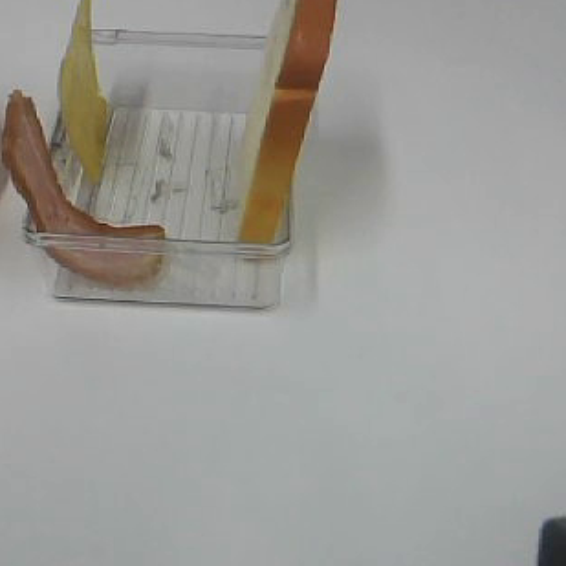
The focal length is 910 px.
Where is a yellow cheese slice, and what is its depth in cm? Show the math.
Pixel: (81, 105)
Opposite edges: (72, 25), (94, 181)
Span in pixels = √((94 - 72)² + (181 - 25)²) = 158 px
True span ≈ 8.6 cm
Depth = focal length × true span / span in pixels = 910 × 8.6 / 158 = 49.5 cm
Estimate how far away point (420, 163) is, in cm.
55.9
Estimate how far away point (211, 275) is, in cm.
46.7
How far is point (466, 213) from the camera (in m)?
0.53
